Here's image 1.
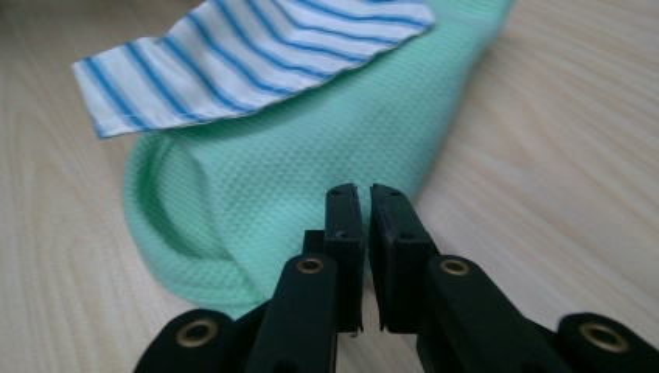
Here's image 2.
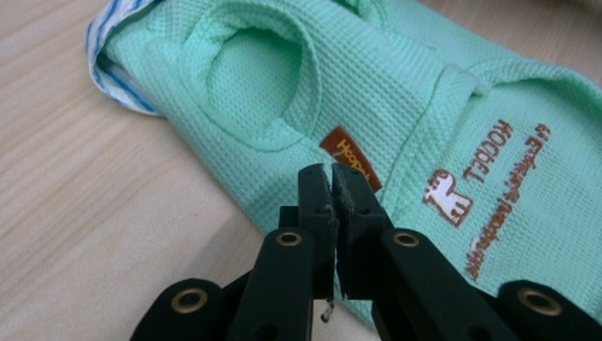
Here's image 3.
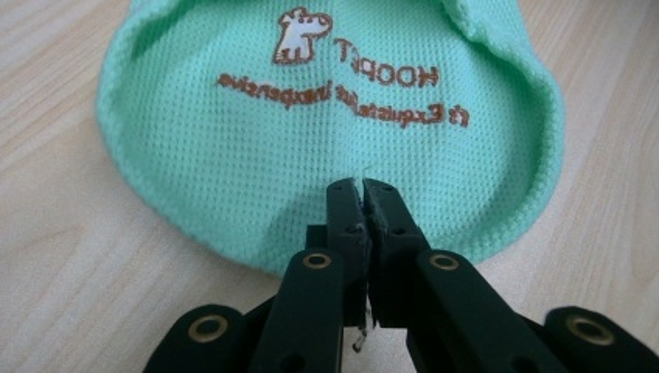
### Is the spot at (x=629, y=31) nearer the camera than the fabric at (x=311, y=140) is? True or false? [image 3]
false

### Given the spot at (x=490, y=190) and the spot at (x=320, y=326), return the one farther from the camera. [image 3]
the spot at (x=490, y=190)

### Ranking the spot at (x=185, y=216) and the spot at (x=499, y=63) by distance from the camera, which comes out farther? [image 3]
the spot at (x=499, y=63)

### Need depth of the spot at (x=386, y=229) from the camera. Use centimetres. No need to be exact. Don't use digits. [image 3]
seven centimetres

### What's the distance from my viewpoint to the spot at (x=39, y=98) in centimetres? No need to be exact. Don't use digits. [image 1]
eighteen centimetres

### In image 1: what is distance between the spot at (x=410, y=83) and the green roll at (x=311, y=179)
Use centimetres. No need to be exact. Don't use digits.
seven centimetres

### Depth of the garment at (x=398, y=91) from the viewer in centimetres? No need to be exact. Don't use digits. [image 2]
ten centimetres

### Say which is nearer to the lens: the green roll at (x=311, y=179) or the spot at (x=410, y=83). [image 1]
the green roll at (x=311, y=179)

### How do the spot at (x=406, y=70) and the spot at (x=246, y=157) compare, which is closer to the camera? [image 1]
the spot at (x=246, y=157)

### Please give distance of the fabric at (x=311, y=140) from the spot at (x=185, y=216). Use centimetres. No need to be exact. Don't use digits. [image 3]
four centimetres

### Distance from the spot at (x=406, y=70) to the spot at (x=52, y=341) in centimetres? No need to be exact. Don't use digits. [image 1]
eighteen centimetres

